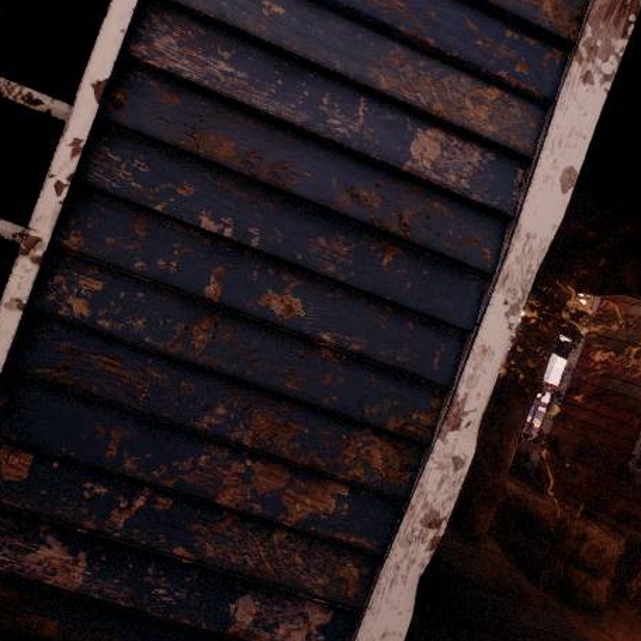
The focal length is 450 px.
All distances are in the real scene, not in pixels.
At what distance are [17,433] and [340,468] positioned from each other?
107 cm

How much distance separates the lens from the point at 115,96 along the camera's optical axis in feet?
4.47

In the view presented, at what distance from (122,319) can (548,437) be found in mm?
8638

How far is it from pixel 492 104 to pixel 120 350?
153cm

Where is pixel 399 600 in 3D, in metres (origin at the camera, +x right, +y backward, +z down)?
(0.27, -1.65, 0.99)

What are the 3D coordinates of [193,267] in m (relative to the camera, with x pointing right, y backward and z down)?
(-0.42, -1.45, -0.18)

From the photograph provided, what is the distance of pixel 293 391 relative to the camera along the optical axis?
1537mm

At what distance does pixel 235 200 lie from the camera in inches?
57.5

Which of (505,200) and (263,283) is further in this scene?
(505,200)

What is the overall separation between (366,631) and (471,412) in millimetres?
853

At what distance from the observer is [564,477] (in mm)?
8073

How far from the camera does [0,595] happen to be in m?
1.42

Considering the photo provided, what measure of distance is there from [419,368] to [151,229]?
40.5 inches

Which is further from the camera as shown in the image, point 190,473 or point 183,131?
point 190,473

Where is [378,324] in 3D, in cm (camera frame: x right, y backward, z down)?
(20, -158, 1)

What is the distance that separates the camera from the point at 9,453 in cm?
139

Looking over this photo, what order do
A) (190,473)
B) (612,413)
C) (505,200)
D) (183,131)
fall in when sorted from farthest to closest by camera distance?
(612,413) → (505,200) → (190,473) → (183,131)

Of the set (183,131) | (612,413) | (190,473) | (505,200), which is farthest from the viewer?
(612,413)

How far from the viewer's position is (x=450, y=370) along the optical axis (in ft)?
5.38

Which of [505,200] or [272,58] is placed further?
[505,200]

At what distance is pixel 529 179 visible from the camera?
1625mm

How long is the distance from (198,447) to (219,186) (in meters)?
0.88

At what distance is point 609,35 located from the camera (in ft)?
5.38
